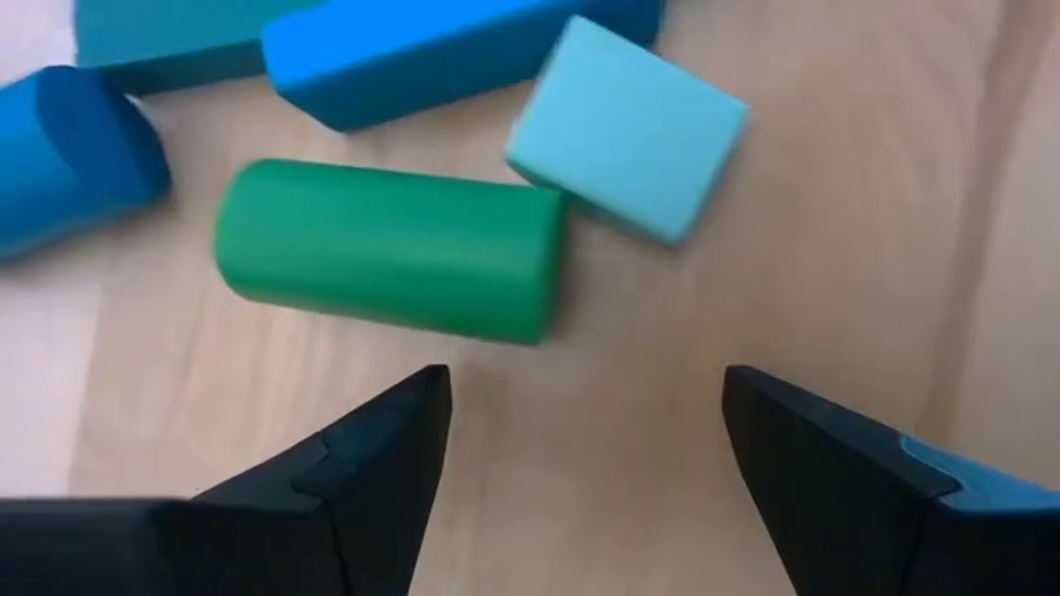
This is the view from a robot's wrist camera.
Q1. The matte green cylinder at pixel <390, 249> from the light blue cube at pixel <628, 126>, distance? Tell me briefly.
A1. ~0.048 m

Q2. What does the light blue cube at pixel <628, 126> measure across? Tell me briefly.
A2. Just about 0.037 m.

